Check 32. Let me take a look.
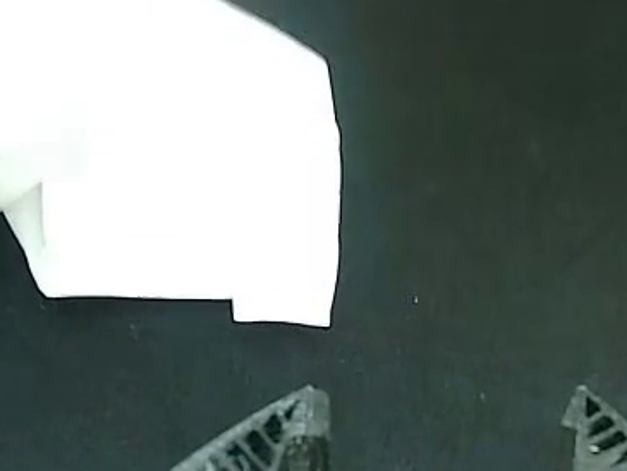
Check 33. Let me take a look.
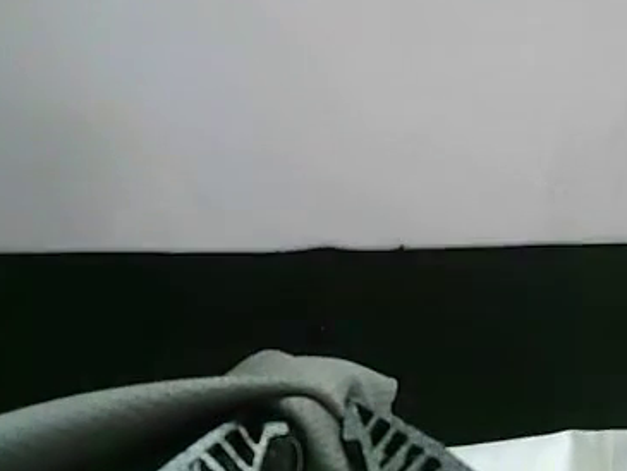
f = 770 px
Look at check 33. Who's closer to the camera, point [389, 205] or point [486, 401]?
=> Point [486, 401] is closest.
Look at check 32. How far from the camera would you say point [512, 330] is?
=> About 10.7 inches from the camera.
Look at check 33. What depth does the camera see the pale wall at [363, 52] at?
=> I'd estimate 17.2 inches.
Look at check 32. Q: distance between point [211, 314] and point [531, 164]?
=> ~5.2 inches
